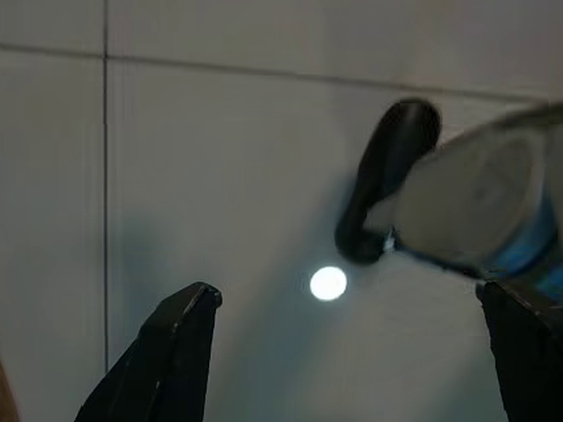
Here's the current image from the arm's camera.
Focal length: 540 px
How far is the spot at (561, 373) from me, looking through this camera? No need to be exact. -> 8 centimetres or so.
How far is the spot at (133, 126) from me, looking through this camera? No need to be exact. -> 68 centimetres or so.
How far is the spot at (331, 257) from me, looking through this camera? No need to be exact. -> 72 centimetres or so.
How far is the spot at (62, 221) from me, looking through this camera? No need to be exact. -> 72 centimetres or so.
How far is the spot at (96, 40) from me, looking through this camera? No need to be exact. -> 66 centimetres or so.
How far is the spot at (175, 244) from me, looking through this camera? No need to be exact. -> 71 centimetres or so.
